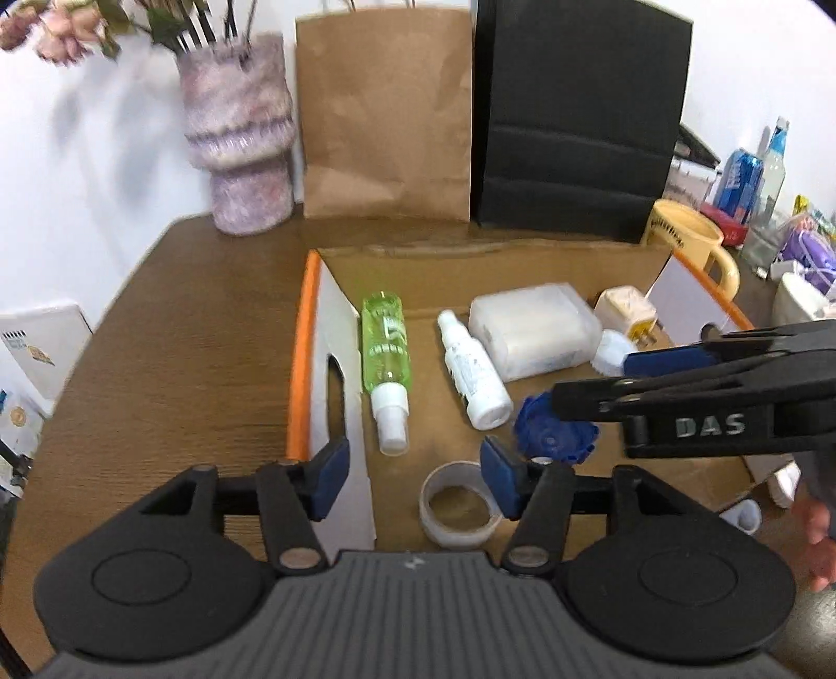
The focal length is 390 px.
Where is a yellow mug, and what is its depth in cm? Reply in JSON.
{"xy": [690, 235], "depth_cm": 33.4}
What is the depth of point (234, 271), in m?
0.38
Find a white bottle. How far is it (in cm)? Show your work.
Location: (473, 376)
Endpoints: (450, 377), (490, 360)
Span in pixels = √((490 − 450)² + (377 − 360)²) = 43 px
Physical span ≈ 2.9 cm
Depth = focal length × physical span ÷ span in pixels = 390 × 2.9 ÷ 43 = 26.3 cm
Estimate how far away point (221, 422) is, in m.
0.25
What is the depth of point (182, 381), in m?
0.27
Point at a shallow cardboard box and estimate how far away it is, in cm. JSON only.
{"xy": [471, 272], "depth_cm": 30.3}
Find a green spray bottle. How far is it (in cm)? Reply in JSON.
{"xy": [385, 361], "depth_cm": 25.5}
